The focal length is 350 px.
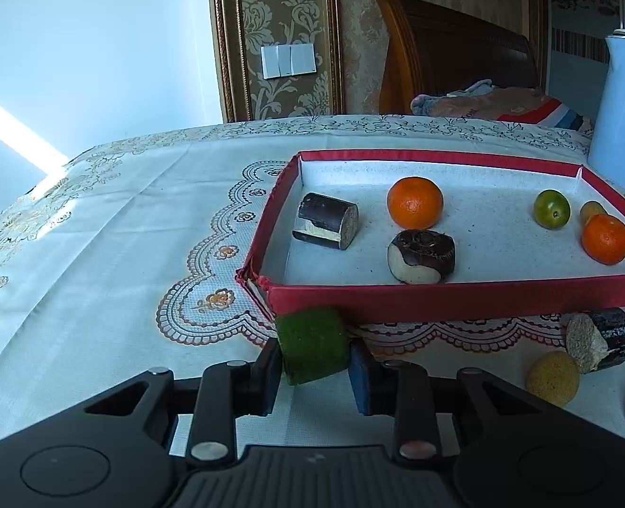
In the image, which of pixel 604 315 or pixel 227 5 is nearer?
pixel 604 315

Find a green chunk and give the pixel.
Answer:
[314, 347]

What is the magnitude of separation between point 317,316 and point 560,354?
11.7 centimetres

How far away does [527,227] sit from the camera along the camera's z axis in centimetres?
25.9

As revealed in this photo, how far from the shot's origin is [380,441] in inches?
5.11

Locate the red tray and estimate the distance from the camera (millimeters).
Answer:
[485,299], 168 millimeters

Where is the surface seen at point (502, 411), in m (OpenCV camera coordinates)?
(0.049, 0.040, 0.075)

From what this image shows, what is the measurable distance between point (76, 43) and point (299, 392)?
84.1 cm

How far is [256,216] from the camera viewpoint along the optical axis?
11.73 inches

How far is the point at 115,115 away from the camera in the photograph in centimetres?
69.7

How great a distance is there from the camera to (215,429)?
0.07 metres

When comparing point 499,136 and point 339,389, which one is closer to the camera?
point 339,389

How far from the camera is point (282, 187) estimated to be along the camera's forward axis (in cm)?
27.1

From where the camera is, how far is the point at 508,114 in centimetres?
107.1

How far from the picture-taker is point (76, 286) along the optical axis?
22.7 cm

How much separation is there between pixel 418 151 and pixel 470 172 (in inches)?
2.23

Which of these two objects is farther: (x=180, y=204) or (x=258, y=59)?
(x=258, y=59)

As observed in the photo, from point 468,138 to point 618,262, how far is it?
0.33 metres

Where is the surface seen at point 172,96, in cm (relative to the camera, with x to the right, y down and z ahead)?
(-33.8, -38.2, 75.4)
